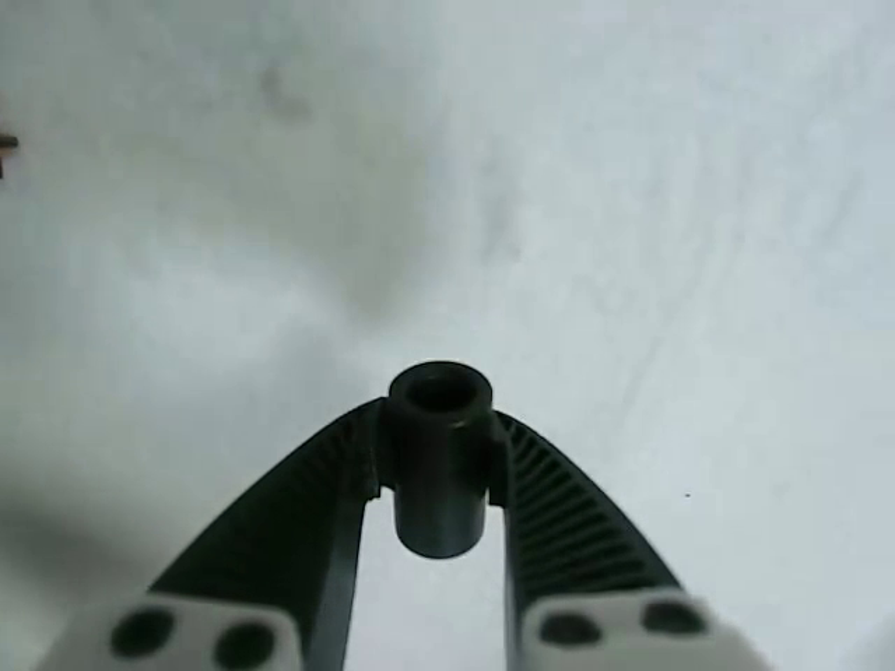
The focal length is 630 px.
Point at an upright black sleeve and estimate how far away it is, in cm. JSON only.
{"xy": [441, 477], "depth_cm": 12.2}
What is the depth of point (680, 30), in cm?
13.1
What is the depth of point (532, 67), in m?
0.134
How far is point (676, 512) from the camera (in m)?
0.179
